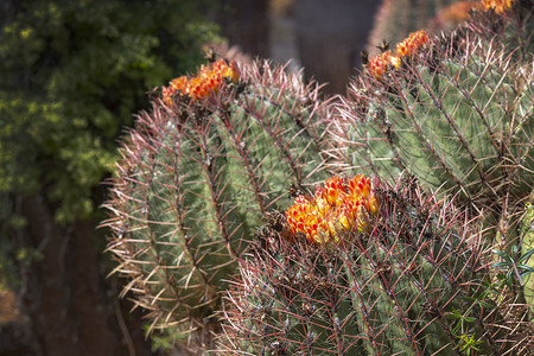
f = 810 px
**the cactus crown at [207, 183] vs the flower cluster at cactus crown at [332, 209], which is further away
Answer in a sentence.**
The more distant is the cactus crown.

**How long is the flower cluster at cactus crown at [332, 209] please? Answer in a sentence.**
It's about 4.1 in long.

**Please, the length of the cactus crown at [207, 183]? Tell me briefly.**
close to 15.6 in

